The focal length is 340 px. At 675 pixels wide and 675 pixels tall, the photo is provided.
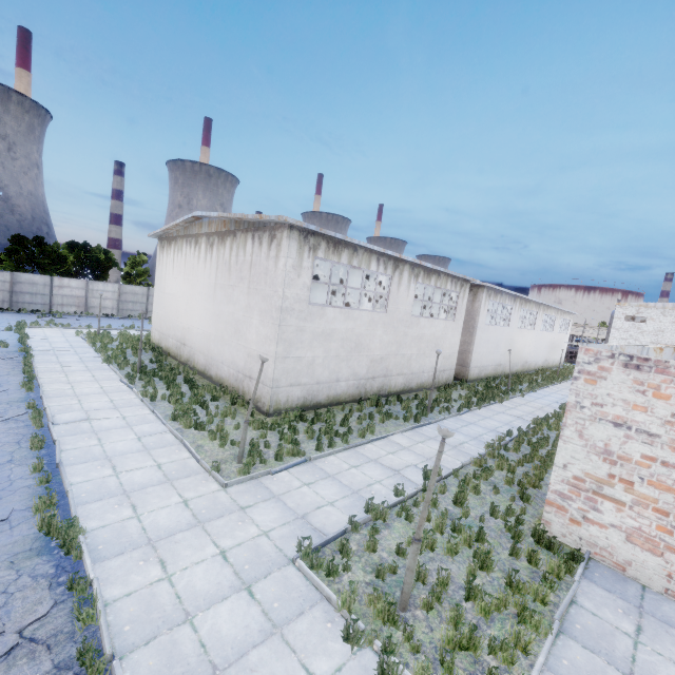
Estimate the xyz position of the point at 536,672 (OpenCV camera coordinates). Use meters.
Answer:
(3.01, 5.08, 5.12)

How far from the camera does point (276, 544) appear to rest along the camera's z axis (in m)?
7.17

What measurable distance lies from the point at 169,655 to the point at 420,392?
1913cm

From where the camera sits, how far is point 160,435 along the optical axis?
37.3 ft

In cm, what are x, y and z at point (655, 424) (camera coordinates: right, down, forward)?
(697, 191, 740)

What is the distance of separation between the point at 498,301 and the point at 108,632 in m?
30.6

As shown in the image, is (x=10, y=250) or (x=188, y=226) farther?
(x=10, y=250)

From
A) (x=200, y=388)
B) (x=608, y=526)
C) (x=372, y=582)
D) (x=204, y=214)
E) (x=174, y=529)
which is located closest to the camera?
(x=372, y=582)

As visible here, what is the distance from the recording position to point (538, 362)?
4100 centimetres

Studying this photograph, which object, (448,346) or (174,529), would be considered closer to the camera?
(174,529)

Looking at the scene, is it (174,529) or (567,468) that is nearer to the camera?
(174,529)

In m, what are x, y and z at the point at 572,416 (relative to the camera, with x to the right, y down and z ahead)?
(5.90, 1.98, 8.48)

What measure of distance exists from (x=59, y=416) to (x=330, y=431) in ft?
31.1

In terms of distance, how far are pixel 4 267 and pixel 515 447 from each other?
47460mm

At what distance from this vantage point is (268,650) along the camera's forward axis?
504 centimetres

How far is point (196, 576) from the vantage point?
20.1ft

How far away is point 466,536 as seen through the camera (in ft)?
26.0

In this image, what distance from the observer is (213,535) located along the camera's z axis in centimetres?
719

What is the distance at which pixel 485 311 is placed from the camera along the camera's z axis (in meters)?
27.7

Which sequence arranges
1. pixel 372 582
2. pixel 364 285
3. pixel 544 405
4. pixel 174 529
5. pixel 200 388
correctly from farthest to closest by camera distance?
1. pixel 364 285
2. pixel 544 405
3. pixel 200 388
4. pixel 174 529
5. pixel 372 582

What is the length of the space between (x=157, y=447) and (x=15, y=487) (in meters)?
3.28

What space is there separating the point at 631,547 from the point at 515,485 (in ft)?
12.1

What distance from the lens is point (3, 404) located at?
12.1 meters
